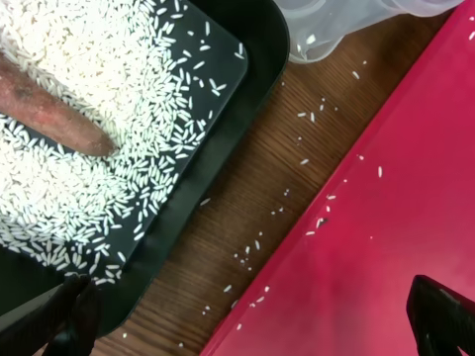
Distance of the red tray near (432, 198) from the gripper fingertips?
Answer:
About 20.0 centimeters from the red tray near (432, 198).
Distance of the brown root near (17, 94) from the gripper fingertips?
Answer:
About 13.6 centimeters from the brown root near (17, 94).
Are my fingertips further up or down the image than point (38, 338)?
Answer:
The fingertips are further up in the image.
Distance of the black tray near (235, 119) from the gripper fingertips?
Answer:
About 10.6 centimeters from the black tray near (235, 119).
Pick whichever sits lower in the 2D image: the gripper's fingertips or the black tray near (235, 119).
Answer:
In the 2D image, the gripper's fingertips appear lower than the black tray near (235, 119).
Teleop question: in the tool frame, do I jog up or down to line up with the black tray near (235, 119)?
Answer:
It's up.
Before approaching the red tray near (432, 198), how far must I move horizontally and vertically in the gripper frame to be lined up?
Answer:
Move 13.5 centimeters right and 4.7 centimeters down.
